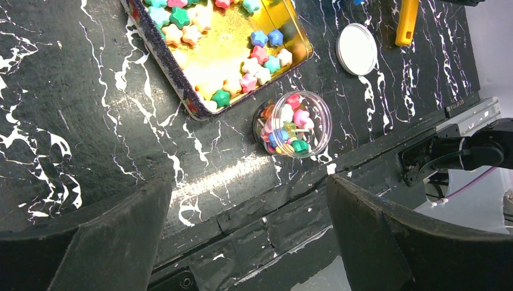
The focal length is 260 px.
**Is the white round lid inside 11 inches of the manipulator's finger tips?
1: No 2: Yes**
1

